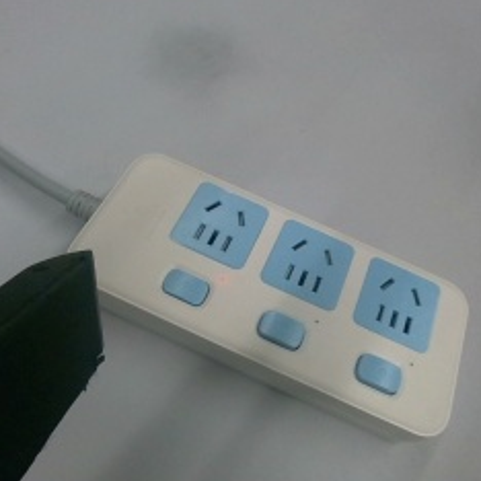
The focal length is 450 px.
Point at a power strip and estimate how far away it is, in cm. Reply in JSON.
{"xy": [334, 321], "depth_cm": 18.3}
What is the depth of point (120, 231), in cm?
18.7
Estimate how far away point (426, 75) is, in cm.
31.3
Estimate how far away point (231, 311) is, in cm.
17.8
